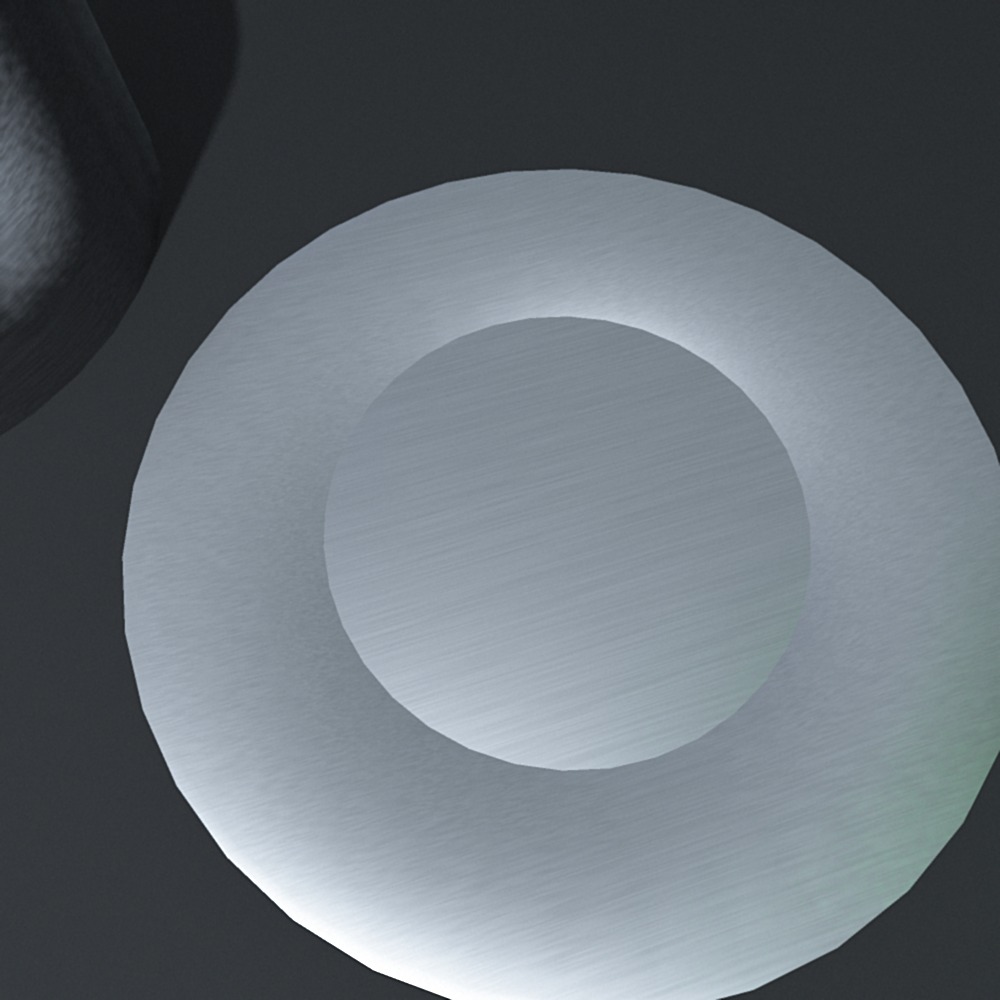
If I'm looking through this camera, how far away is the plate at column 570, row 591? 8.1 in
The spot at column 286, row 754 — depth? 7.3 in
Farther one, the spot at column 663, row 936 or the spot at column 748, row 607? the spot at column 748, row 607
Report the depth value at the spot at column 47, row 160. 7.9 in
